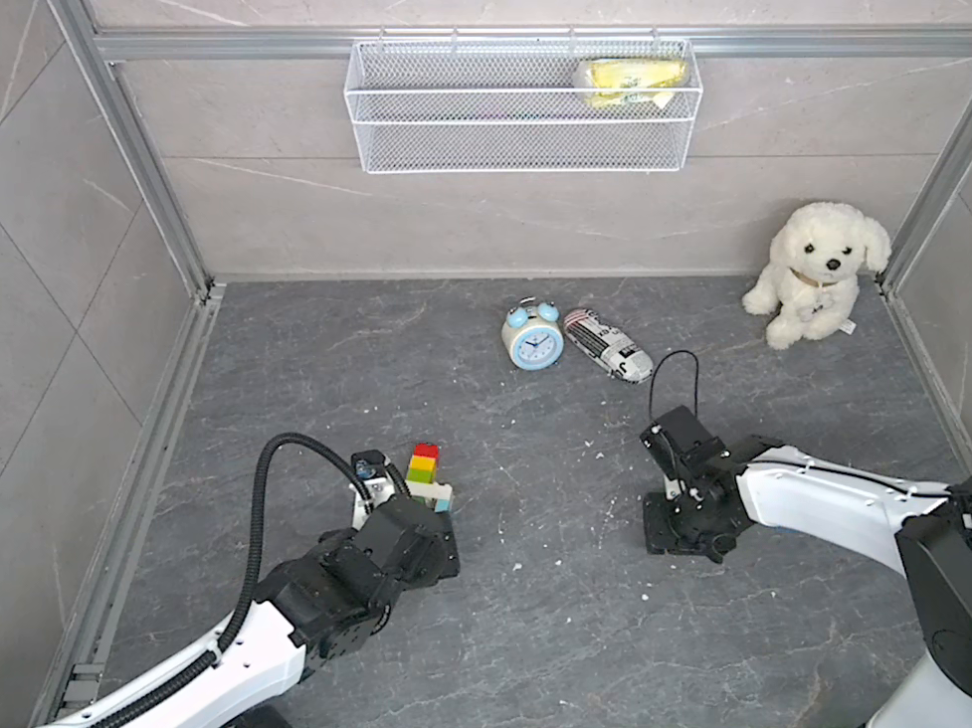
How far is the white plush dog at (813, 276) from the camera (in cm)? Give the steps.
Endpoints: (771, 346), (855, 207)
True size ≈ 23.7 cm
Apparent size = √((855 − 771)² + (346 − 207)²) = 162 px
Focal length ≈ 720 px
Distance from the camera = focal length × true size / apparent size = 720 × 23.7 / 162 = 105.3 cm
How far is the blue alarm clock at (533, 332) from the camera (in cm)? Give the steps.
Endpoints: (533, 294), (533, 371)
True size ≈ 11.7 cm
Apparent size = 371 − 294 = 77 px
Distance from the camera = focal length × true size / apparent size = 720 × 11.7 / 77 = 109.4 cm
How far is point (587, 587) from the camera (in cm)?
89.5
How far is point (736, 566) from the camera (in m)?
0.916
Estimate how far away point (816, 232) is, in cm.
101.4
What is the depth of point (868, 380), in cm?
110.3
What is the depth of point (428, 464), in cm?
97.0
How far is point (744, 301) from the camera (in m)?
1.182
